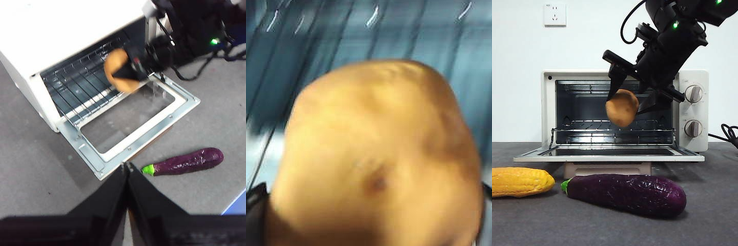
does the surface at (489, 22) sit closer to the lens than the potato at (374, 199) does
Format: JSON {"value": false}
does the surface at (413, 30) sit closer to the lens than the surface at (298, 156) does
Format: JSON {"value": false}
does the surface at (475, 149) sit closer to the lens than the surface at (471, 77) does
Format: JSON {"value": true}
